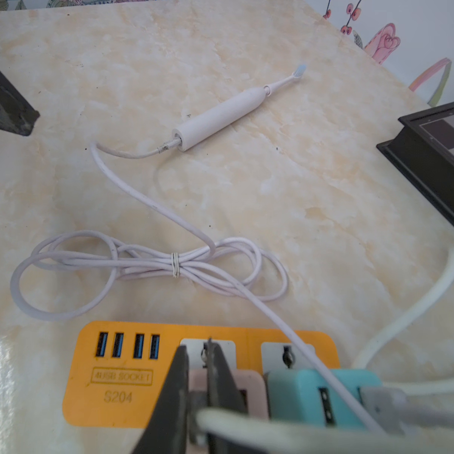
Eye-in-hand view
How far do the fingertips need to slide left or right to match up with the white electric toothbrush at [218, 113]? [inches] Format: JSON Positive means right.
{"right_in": 0.9}
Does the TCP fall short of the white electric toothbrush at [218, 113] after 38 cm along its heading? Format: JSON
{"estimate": false}
